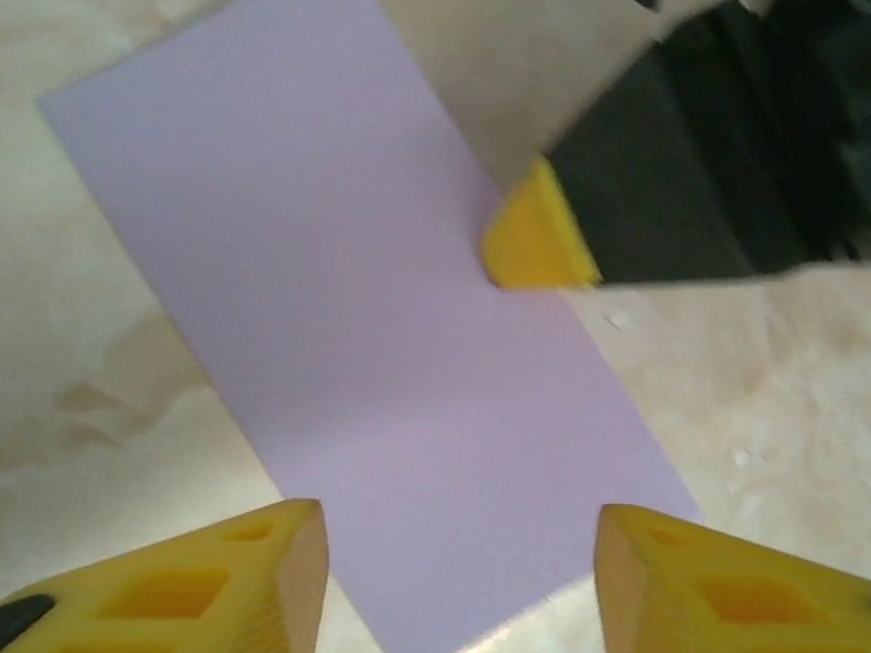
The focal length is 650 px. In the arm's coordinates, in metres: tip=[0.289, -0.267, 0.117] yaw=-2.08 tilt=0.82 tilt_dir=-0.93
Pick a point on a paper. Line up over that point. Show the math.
Paper: at (275, 162)
Where the gripper would land: (315, 506)
Gap right in the image ≈ -0.021 m
Gap up in the image ≈ 0.103 m
Image right, in the arm's axes = (cos(yaw), sin(yaw)) = (cos(-2.08), sin(-2.08)) = (-0.487, -0.873)
Image up, in the arm's axes = (-sin(yaw), cos(yaw)) = (0.873, -0.487)
Move = gap right · image right + gap up · image up = -0.021 · (-0.487, -0.873) + 0.103 · (0.873, -0.487) = (0.100, -0.032) m
New position = tip + move = (0.289, -0.267) + (0.100, -0.032) = (0.389, -0.299) m
Length of the move = √(0.100² + (-0.032)²) = 0.105 m
Lined up before the move (within 0.02 m)? 0.105 ≥ 0.02, so no
